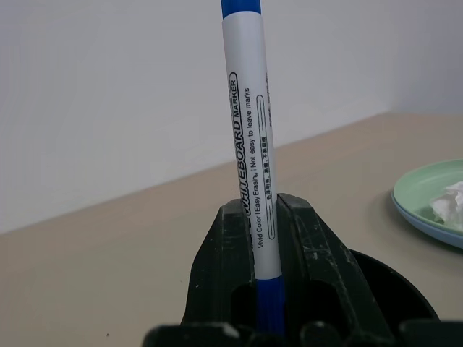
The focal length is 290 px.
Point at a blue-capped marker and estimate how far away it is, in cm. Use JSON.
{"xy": [241, 24], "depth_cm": 7.9}
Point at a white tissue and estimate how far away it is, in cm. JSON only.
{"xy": [447, 206], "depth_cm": 30.7}
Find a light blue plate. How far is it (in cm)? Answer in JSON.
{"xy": [452, 238], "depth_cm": 25.1}
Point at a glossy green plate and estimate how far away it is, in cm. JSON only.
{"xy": [425, 183], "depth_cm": 35.9}
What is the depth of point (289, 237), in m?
0.07
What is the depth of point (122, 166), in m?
0.55
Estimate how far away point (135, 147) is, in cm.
54.9
